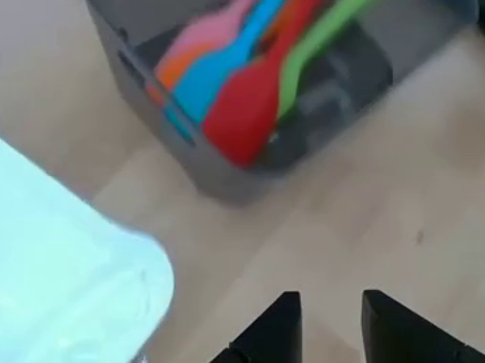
Query: need to line up on the red utensil @ (244,111), how much each way
A) 3.6 centimeters to the left / 3.3 centimeters down B) 3.6 centimeters to the right / 3.3 centimeters up C) 3.6 centimeters to the left / 3.3 centimeters up D) 3.6 centimeters to the right / 3.3 centimeters down
Result: C
Query: Is the gripper pointing at the grey bin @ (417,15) tightly enough, meaning within 5 centimeters?
A) Yes B) No
Result: B
Query: what is distance of the grey bin to the camera
A) 28.9 centimeters B) 62.3 centimeters
Result: A
Query: How far is the fingertip position from the green spatula?
A) 9.5 centimeters B) 19.7 centimeters
Result: B
Query: how far till the fingertips are even with the red utensil @ (244,111)
A) 16.7 centimeters B) 78.0 centimeters C) 168.7 centimeters D) 36.1 centimeters
Result: A
